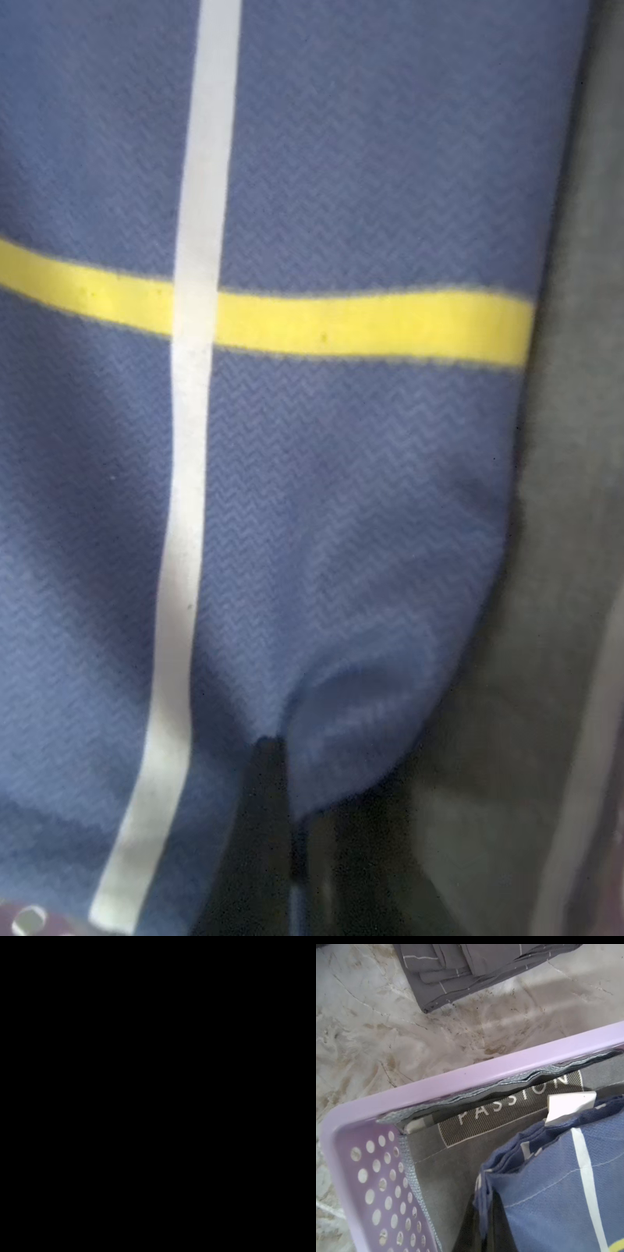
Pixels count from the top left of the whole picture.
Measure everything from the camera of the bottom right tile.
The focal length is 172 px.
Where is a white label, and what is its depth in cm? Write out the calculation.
Pixel: (571, 1107)
Edge pixels: (565, 1093), (572, 1113)
Span in the image = √((572 − 565)² + (1113 − 1093)²) = 21 px
Physical span ≈ 1.4 cm
Depth = focal length × physical span / span in the image = 172 × 1.4 / 21 = 11.5 cm
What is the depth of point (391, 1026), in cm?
17.7
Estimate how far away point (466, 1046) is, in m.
0.18
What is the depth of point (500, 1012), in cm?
18.2
